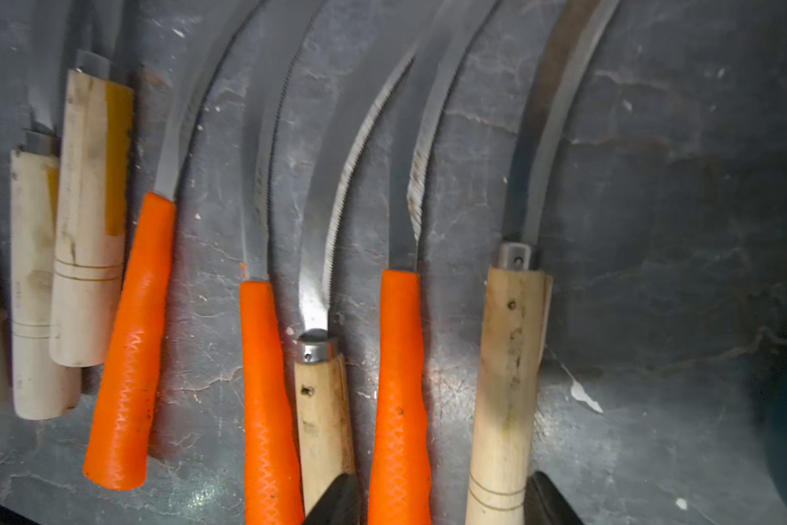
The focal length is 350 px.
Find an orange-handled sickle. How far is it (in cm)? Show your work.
Pixel: (127, 394)
Edge pixels: (111, 488), (166, 199)
Size in pixels = sqrt((166 - 111)^2 + (488 - 199)^2) = 294 px
Real size: about 14.2 cm
Distance from the camera = focal length * real size / size in pixels = 350 * 14.2 / 294 = 16.9 cm
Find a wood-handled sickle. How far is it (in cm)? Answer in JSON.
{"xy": [518, 285], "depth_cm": 11.9}
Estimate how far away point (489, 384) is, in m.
0.126
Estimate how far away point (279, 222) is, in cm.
15.6
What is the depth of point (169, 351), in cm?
18.2
